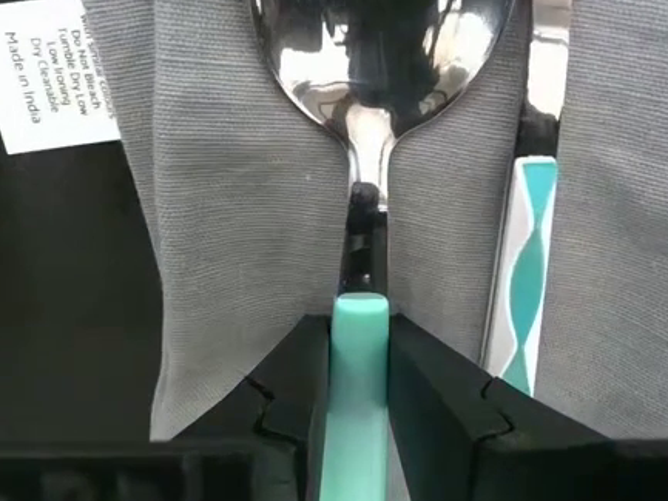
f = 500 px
Distance, the white label near x=36, y=67 to the teal-handled spoon near x=378, y=74?
[A] 12.0 cm [B] 6.1 cm [C] 8.5 cm
=> B
How far does the white label near x=36, y=67 lie from the point of view of this shot?
[A] 17.7 cm [B] 8.7 cm
=> B
what is distance of the teal-handled spoon near x=378, y=74 to the camera
[A] 5.5 cm [B] 8.1 cm
=> B
